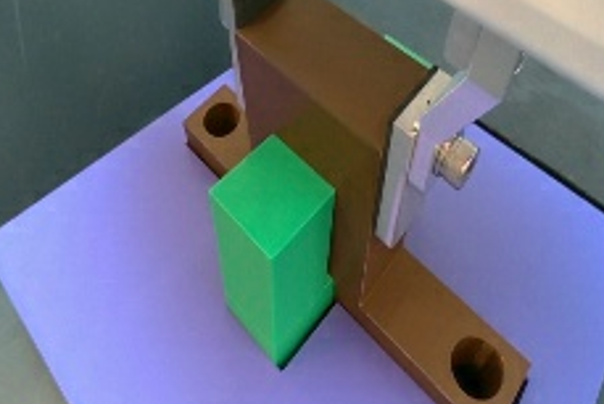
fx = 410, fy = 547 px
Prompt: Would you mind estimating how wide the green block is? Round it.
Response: Roughly 4 cm.

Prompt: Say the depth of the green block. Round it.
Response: Roughly 13 cm.

